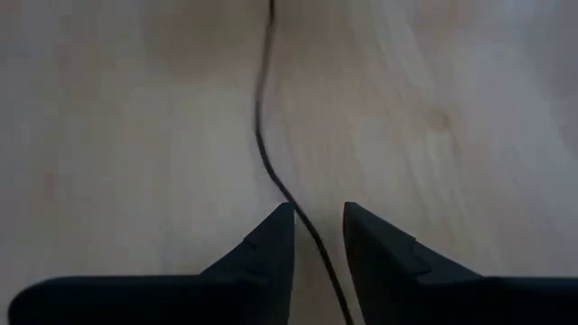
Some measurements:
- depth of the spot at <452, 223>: 11.2 centimetres.
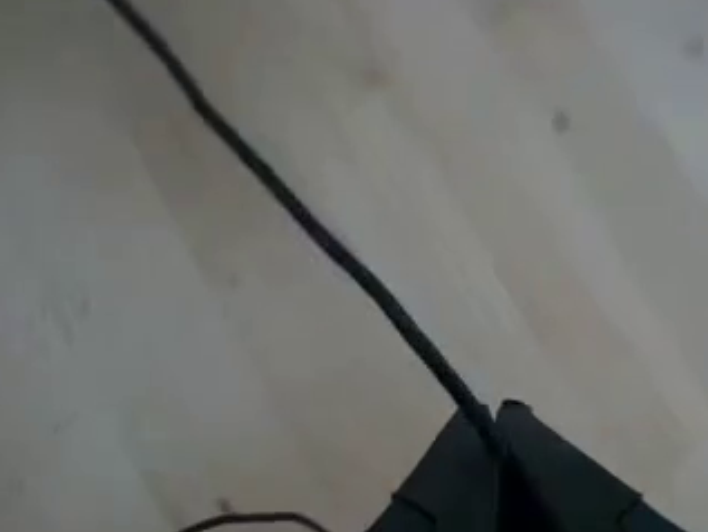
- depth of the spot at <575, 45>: 26.9 centimetres.
